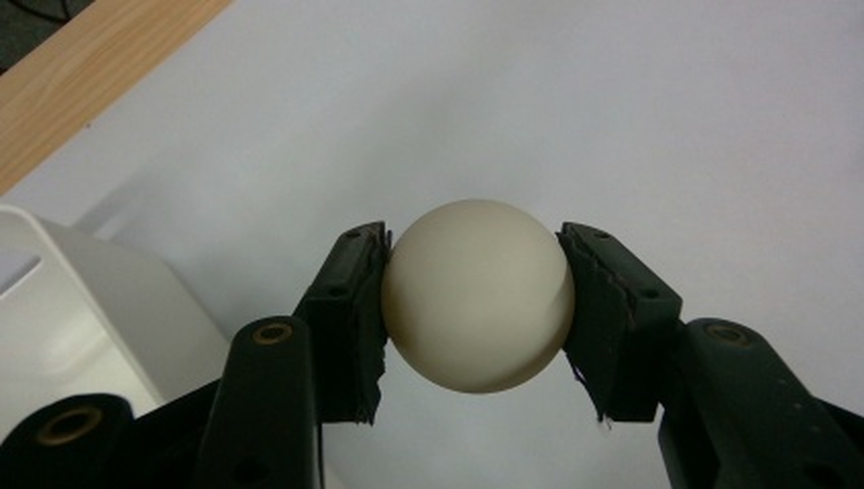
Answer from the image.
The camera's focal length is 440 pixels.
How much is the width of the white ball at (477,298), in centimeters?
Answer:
roughly 4.0 cm
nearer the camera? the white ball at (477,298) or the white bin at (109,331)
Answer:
the white ball
